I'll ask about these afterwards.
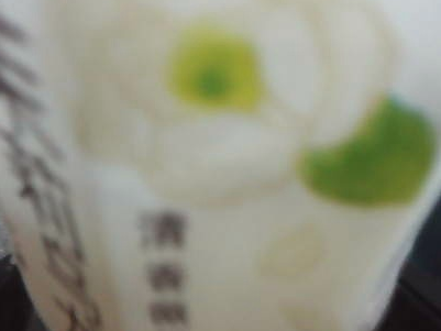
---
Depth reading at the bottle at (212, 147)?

181 millimeters

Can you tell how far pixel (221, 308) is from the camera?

113 millimeters

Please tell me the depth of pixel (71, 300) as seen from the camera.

138 millimeters

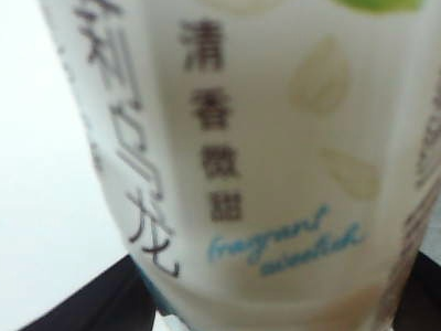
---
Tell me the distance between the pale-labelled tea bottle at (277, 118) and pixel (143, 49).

15 millimeters

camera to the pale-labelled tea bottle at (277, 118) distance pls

52 millimeters

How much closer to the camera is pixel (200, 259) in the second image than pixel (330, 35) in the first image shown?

109 millimeters

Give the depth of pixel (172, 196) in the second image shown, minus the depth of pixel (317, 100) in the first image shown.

-121 millimeters

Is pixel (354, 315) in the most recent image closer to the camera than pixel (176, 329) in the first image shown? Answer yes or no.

yes

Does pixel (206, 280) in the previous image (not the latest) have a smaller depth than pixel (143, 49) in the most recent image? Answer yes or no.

no

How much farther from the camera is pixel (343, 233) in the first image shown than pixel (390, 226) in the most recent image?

95 millimeters

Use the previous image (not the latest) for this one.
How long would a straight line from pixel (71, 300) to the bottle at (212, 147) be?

72 millimeters

